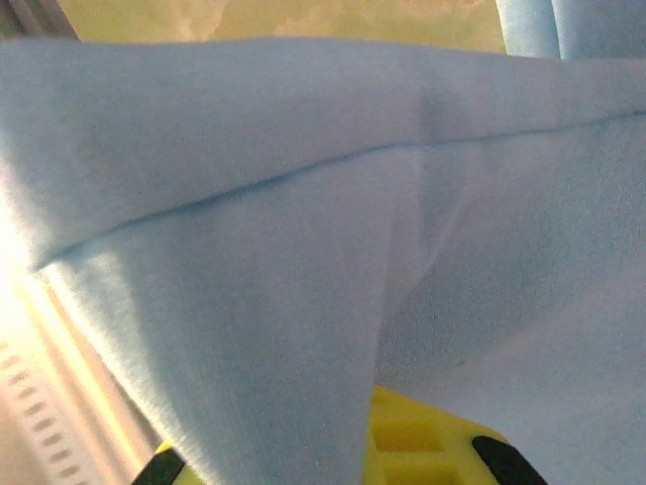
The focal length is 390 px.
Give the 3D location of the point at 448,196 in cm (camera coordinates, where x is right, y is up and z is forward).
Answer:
(3.9, 1.5, 12.3)

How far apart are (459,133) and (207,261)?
0.301ft

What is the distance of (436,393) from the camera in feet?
0.450

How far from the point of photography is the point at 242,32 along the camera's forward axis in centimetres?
17.6

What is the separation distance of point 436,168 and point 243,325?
0.085m

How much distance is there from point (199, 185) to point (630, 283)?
159 millimetres

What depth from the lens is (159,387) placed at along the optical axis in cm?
5.3

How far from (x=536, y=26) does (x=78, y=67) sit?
0.157 m

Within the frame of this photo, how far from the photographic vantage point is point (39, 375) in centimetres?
23.4

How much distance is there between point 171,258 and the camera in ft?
0.192

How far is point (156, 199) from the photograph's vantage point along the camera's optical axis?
0.060m

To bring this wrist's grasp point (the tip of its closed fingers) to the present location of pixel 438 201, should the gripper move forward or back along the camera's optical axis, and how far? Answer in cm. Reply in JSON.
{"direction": "forward", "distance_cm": 3.0}

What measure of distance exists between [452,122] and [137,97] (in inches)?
3.52

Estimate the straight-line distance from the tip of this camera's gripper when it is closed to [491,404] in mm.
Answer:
79

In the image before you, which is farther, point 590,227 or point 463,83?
point 590,227

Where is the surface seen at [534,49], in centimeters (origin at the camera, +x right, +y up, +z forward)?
(8.0, 7.4, 14.9)

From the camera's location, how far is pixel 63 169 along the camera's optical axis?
5.5cm

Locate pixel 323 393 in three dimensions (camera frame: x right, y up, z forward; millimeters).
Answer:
(0, -23, 60)

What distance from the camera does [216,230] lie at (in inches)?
2.50

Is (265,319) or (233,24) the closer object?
(265,319)

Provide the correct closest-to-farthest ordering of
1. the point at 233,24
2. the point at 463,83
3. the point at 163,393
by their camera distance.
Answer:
the point at 163,393 < the point at 463,83 < the point at 233,24

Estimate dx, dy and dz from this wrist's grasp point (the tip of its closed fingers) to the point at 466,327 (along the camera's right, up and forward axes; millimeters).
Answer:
(47, 7, 41)

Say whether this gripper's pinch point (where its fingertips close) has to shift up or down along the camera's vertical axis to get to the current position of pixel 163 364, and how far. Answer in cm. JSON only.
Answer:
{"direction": "up", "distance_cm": 2.0}

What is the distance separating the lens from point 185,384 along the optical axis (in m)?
0.053

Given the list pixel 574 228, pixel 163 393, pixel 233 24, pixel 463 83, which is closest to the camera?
pixel 163 393

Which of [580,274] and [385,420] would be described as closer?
[385,420]

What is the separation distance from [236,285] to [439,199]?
82mm
